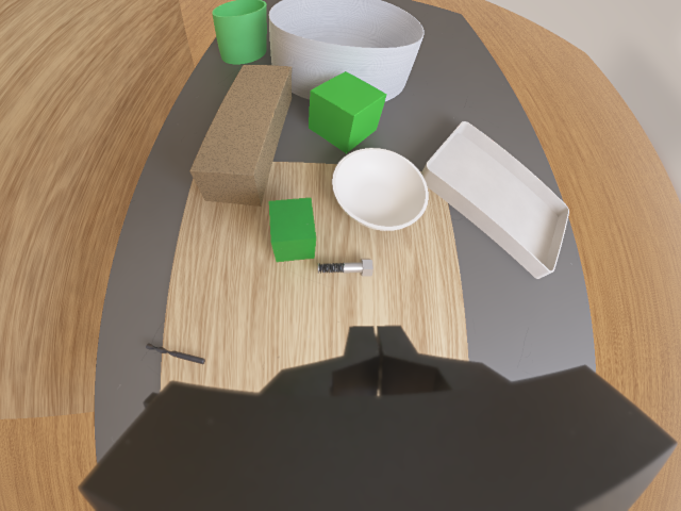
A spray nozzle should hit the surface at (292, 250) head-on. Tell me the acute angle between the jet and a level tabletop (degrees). 0 deg
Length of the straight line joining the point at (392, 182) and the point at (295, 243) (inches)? 5.6 inches
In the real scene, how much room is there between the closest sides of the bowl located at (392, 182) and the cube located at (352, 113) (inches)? 0.9 inches
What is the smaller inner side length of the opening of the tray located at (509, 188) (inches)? 4.9 inches
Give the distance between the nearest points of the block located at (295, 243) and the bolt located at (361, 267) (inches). 0.3 inches
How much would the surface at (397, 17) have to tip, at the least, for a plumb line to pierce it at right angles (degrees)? 90 deg
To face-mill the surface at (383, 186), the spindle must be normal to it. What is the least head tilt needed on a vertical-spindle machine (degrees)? 2 deg
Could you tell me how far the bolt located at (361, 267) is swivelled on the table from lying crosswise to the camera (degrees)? 3 deg
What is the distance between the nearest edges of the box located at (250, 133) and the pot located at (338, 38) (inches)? 0.5 inches
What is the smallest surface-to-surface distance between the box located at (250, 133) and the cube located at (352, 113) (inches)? 1.3 inches
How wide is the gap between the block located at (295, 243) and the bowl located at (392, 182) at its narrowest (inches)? 1.0 inches
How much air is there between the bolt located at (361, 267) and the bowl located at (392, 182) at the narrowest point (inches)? 1.1 inches
